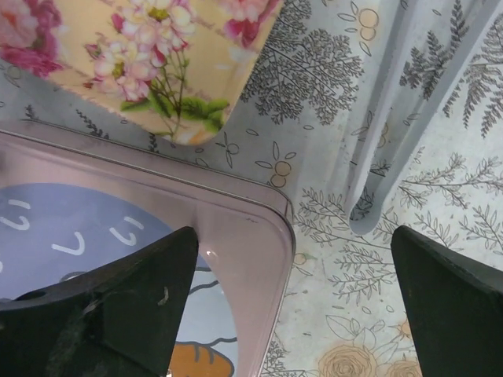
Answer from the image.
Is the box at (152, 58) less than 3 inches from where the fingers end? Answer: no
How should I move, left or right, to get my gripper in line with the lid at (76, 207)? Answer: left
